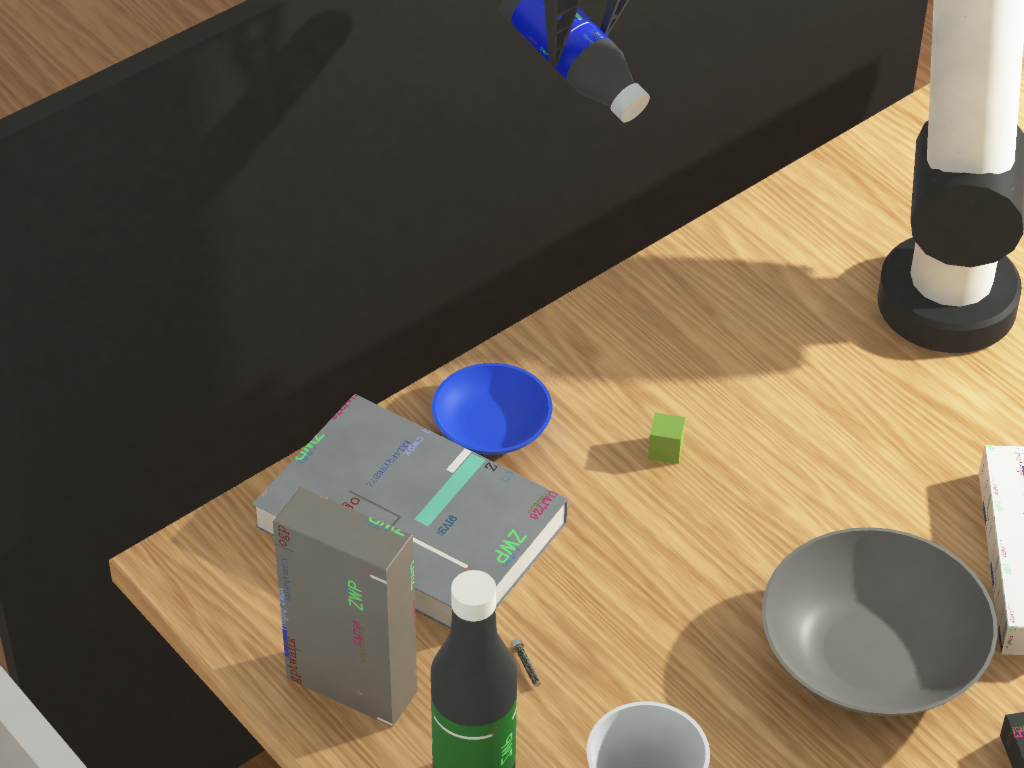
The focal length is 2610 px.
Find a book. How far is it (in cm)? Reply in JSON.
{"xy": [425, 500], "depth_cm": 205.6}
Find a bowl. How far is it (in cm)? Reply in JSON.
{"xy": [492, 408], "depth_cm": 215.7}
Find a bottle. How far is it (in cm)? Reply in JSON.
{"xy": [583, 58], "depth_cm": 207.5}
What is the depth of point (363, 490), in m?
2.062
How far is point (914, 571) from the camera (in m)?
2.019
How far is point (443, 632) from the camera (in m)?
2.004
